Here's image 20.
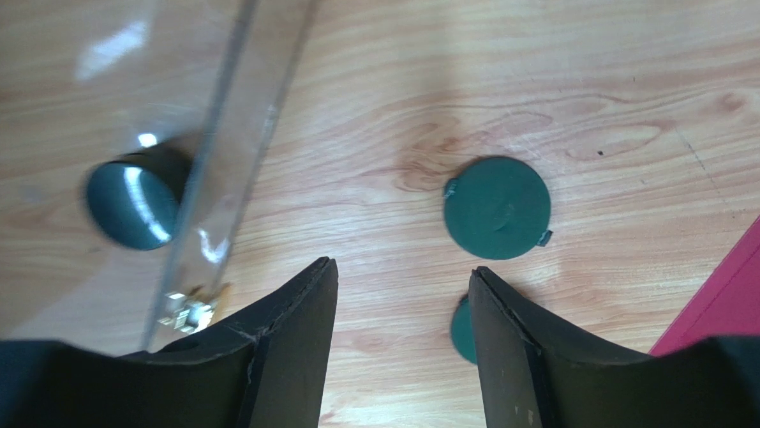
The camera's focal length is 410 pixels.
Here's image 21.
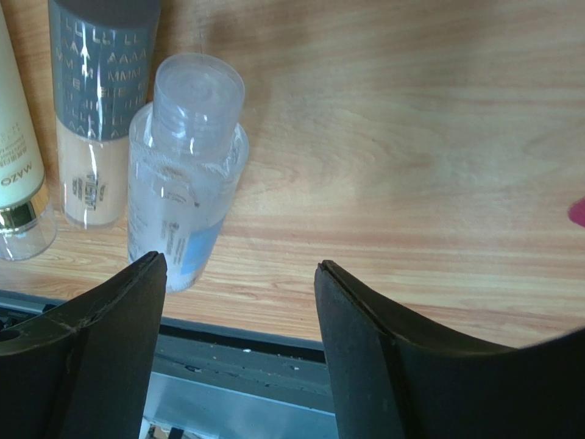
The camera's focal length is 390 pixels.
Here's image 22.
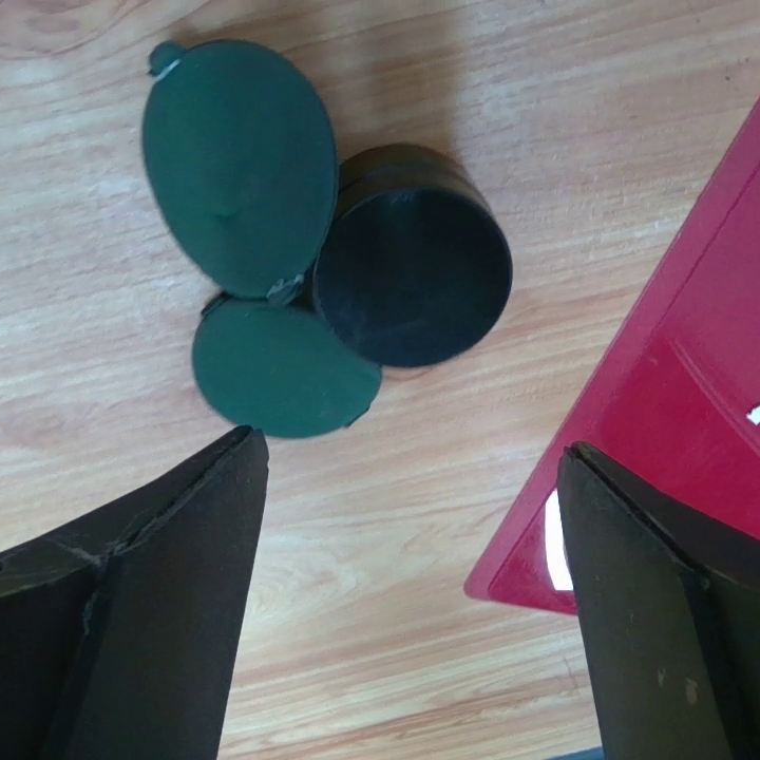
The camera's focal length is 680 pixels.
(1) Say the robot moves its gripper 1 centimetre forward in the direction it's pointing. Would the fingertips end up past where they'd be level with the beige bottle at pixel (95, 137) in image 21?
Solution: No.
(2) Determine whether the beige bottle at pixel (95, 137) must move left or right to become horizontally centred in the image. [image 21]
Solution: right
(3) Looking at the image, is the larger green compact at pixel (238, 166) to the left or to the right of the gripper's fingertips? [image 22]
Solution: left
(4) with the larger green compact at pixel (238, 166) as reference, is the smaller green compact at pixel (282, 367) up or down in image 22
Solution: down
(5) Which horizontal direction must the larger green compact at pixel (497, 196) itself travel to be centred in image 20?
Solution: left
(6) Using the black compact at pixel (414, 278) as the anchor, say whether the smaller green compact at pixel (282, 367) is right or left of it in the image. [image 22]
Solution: left
